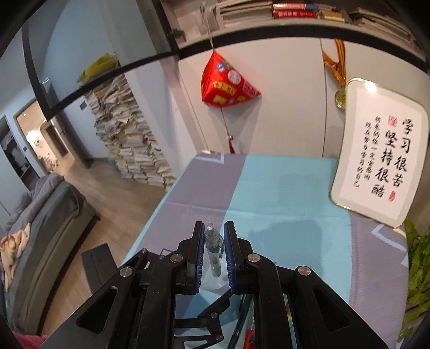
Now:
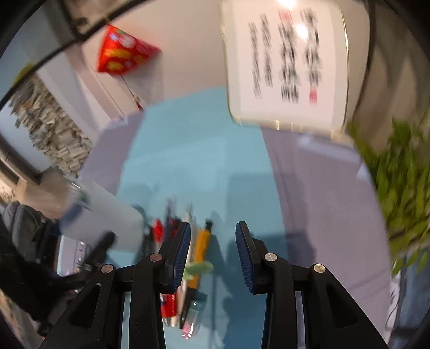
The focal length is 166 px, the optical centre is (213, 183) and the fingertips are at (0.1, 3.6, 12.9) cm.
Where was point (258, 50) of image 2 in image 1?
[366, 149]
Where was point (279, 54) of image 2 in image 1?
[380, 157]
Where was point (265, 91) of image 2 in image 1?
[361, 186]
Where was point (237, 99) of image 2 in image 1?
[340, 186]
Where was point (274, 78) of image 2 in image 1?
[371, 176]
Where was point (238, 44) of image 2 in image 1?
[354, 137]
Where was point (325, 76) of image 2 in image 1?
[404, 183]
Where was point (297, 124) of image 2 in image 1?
[375, 218]
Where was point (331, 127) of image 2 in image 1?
[395, 225]
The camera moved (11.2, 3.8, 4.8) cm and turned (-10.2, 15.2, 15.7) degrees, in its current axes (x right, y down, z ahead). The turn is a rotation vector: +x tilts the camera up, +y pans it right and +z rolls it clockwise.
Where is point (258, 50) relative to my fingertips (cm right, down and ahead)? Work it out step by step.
In image 1: (366, 149)
Lens distortion: too large to triangulate
Estimated depth: about 17.8 cm
Right of the camera: about 6.5 cm
Down from the camera: about -19.4 cm
Offset = (right, down, depth) - fingertips = (6.5, -19.4, 17.8) - (0.1, 3.6, 12.9) = (6.4, -23.0, 4.9) cm
Between the fingers? no
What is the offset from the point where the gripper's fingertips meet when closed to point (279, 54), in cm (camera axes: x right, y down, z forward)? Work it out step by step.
In image 1: (380, 157)
Lens distortion: too large to triangulate
Estimated depth: about 17.0 cm
Right of the camera: about 9.5 cm
Down from the camera: about -18.5 cm
Offset = (right, down, depth) - fingertips = (9.5, -18.5, 17.0) - (0.1, 3.6, 12.9) = (9.4, -22.1, 4.1) cm
Between the fingers? no
